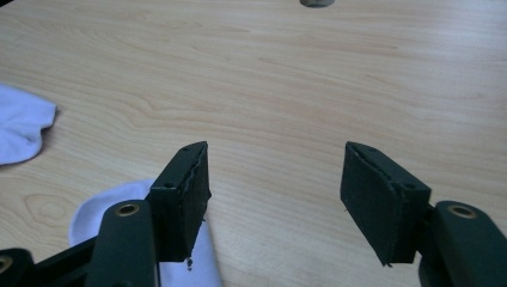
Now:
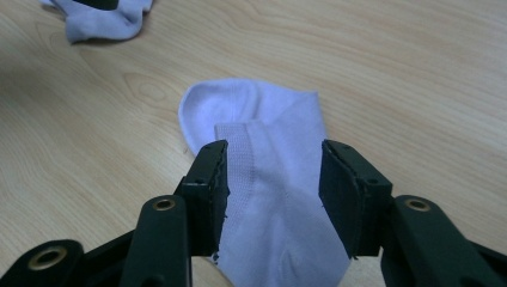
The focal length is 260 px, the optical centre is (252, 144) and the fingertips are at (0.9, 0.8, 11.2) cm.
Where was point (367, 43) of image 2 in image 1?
[246, 120]
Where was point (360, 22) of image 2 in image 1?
[240, 100]
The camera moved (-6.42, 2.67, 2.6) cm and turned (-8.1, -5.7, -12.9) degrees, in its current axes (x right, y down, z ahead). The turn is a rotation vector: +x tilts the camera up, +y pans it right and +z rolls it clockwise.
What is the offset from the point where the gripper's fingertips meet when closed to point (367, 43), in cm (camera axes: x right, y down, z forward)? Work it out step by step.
Match in image 1: (246, 120)
Lens distortion: small
Corrected for the turn = (246, 120) rotated by (8.1, 5.7, 12.9) degrees = (282, 84)
Disparity in x = 282 - 367 = -85 px
Pixels from centre = 282 - 252 = 30 px
Depth = (focal length · move right - pixels from centre · move ahead) / disparity = (260 · (-6.42) - 30 · 2.6) / (-85) = (-1669.2 - 78) / (-85) = -1747.2 / (-85) = 20.6 cm
Right of the camera = (x - centre x) · depth / focal length = (367 - 252) · 20.6 / 260 = 9.1 cm
Down from the camera = (y - centre y) · depth / focal length = (43 - 144) · 20.6 / 260 = -8.0 cm
From the fingertips = (right, down, depth) - fingertips = (9.1, -8.0, 20.6) - (0.9, 0.8, 11.2) = (8.2, -8.8, 9.4) cm
Between the fingers? no
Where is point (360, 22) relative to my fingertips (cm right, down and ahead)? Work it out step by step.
Match in image 1: (240, 100)
Lens distortion: small
Corrected for the turn = (240, 100) rotated by (8.1, 5.7, 12.9) degrees = (280, 62)
Disparity in x = 280 - 360 = -80 px
Pixels from centre = 280 - 252 = 28 px
Depth = (focal length · move right - pixels from centre · move ahead) / disparity = (260 · (-6.42) - 28 · 2.6) / (-80) = (-1669.2 - 72.8) / (-80) = -1742 / (-80) = 21.8 cm
Right of the camera = (x - centre x) · depth / focal length = (360 - 252) · 21.8 / 260 = 9.1 cm
Down from the camera = (y - centre y) · depth / focal length = (22 - 144) · 21.8 / 260 = -10.2 cm
From the fingertips = (right, down, depth) - fingertips = (9.1, -10.2, 21.8) - (0.9, 0.8, 11.2) = (8.2, -11.0, 10.6) cm
Between the fingers? no
